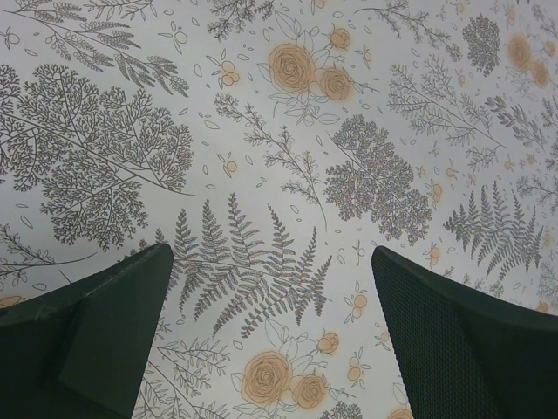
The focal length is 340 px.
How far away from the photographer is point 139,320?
117 mm

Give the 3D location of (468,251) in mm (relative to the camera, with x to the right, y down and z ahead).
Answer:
(197, 39, 340)

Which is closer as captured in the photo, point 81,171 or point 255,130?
point 81,171

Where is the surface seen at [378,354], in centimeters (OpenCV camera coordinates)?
(9.3, 12.3, 29.6)

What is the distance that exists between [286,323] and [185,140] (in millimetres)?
154

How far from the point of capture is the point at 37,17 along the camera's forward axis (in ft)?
0.658

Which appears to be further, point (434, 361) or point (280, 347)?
point (280, 347)

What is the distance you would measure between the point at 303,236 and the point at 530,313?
0.194 meters

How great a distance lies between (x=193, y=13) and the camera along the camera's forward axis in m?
0.237

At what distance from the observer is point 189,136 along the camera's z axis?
0.771ft

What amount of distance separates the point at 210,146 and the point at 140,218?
0.068 m

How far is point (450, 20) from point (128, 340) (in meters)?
0.390

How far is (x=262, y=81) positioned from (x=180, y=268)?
0.149 m

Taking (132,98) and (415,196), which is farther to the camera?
(415,196)

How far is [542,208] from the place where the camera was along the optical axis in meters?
0.388

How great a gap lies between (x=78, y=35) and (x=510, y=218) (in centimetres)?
42.5

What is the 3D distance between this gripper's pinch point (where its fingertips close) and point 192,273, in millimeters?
103

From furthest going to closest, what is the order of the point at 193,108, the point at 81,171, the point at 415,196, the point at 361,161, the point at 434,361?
1. the point at 415,196
2. the point at 361,161
3. the point at 193,108
4. the point at 81,171
5. the point at 434,361

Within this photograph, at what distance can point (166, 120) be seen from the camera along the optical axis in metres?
0.229

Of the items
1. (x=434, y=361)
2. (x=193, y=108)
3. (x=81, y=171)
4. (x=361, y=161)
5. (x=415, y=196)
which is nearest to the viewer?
(x=434, y=361)

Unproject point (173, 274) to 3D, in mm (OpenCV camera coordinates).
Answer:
(-66, 42, 230)

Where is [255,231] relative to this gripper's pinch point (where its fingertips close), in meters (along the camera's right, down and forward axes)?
(-0.011, -0.004, 0.103)

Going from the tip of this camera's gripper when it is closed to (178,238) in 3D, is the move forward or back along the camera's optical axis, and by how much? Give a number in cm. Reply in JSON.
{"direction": "forward", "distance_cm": 8.2}

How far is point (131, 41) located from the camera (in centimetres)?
22.1

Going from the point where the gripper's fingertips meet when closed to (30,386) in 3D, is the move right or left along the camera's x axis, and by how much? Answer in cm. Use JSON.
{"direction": "left", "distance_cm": 4.6}

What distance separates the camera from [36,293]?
19.9 cm

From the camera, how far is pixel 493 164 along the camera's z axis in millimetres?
355
